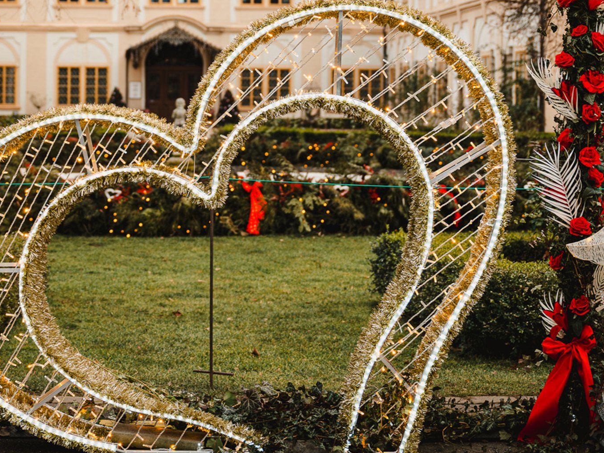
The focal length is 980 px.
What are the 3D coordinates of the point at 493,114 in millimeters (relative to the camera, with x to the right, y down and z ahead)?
(922, -544, 4867)

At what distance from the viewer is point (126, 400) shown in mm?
4933

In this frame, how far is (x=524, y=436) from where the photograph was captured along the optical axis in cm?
525

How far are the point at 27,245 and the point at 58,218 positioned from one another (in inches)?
8.0

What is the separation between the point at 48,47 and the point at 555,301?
28.0 metres

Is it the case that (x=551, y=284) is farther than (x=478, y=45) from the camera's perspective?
No

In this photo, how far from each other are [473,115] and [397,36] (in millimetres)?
8535

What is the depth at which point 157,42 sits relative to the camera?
3133 cm

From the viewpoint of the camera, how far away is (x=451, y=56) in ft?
15.9

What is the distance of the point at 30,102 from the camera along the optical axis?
3124 centimetres

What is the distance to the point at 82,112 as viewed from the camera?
4.72 m

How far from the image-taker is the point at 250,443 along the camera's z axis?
16.0 feet

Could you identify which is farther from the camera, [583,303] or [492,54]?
[492,54]

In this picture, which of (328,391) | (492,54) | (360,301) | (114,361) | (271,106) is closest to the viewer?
(271,106)

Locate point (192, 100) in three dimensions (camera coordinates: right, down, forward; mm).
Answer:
(-531, -612, 4744)

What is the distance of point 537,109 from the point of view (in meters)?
21.1

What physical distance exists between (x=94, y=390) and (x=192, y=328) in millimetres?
3158

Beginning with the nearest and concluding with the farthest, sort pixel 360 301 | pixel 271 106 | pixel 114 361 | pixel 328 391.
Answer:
pixel 271 106 → pixel 328 391 → pixel 114 361 → pixel 360 301

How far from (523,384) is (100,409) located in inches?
114

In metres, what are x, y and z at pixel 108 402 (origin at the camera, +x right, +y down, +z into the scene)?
(-0.98, 0.89, 4.91)

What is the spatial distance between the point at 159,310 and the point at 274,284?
1.54 metres

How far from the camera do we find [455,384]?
21.5 ft

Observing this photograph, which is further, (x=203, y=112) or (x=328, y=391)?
(x=328, y=391)
